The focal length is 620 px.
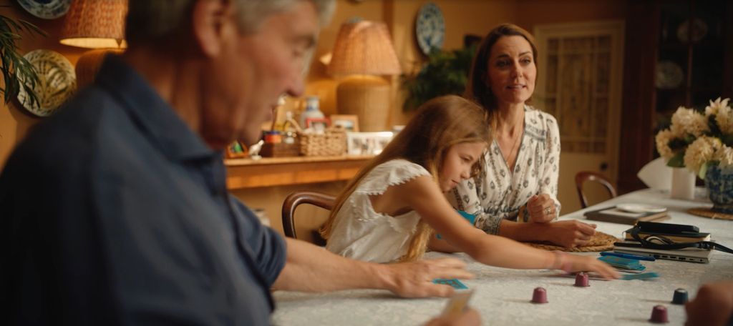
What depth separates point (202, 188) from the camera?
0.77 m

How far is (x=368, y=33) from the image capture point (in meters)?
3.93

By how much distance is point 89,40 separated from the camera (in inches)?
117

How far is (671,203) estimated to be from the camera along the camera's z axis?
9.41ft

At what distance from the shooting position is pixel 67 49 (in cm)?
305

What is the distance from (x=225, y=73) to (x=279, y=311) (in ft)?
1.86

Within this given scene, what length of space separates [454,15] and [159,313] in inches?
206

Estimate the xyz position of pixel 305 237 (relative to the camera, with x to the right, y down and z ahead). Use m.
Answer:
(-0.42, 0.51, 4.27)

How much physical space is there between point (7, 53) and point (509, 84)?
1873 mm

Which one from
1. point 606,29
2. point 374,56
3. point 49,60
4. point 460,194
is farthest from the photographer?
point 606,29

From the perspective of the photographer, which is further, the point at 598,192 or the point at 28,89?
the point at 598,192

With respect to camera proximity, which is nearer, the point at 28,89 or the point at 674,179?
the point at 28,89

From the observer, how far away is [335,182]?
452 cm

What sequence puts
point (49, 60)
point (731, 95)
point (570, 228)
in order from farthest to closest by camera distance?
point (731, 95) → point (49, 60) → point (570, 228)

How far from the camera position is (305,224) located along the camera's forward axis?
14.1ft

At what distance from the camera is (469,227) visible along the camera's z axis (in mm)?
1473

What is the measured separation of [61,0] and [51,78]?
1.25 ft

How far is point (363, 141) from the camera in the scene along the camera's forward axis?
4055 mm

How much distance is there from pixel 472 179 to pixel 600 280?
2.71 feet

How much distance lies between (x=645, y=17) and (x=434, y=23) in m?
1.78

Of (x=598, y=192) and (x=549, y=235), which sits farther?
(x=598, y=192)

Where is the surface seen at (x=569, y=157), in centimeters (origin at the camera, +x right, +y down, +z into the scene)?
(197, -5, 606)

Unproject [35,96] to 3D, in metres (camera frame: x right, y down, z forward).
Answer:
(-1.33, -0.27, 2.50)
